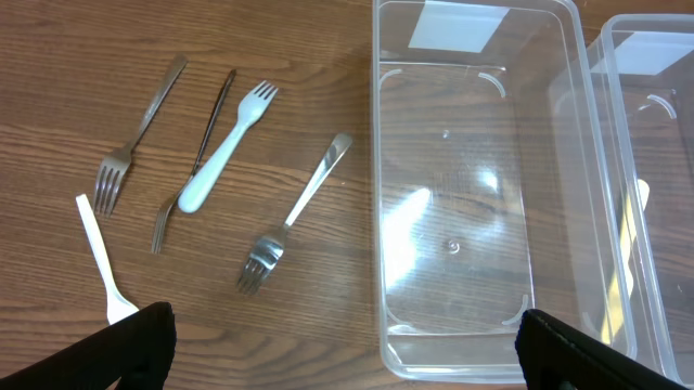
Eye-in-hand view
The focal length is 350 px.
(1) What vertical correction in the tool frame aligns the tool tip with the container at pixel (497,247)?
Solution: 13.3 cm down.
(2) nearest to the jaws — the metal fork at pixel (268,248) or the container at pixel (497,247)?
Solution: The metal fork.
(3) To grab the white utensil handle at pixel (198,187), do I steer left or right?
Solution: Left.
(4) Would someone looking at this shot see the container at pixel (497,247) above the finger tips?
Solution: Yes.
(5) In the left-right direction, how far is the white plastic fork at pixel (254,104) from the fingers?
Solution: 9.7 cm to the left.
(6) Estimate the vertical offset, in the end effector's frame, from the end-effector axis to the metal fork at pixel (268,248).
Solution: 12.1 cm down.
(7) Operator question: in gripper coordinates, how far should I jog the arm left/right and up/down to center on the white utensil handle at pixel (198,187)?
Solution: 14.4 cm to the left, 7.1 cm down.
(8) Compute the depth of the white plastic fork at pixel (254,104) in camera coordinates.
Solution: 36.4 cm.
